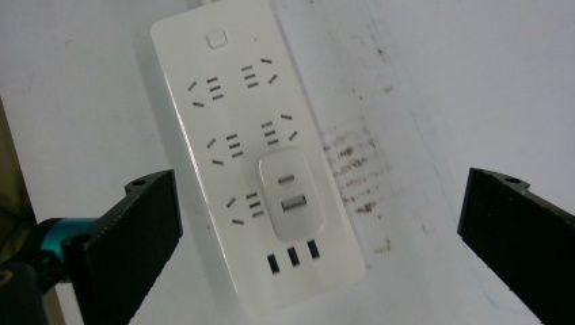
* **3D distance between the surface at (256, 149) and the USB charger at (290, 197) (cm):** 3.9
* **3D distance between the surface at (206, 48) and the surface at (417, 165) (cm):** 17.8
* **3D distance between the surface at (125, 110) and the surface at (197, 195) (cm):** 8.8
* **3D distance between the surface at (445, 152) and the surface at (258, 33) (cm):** 16.8
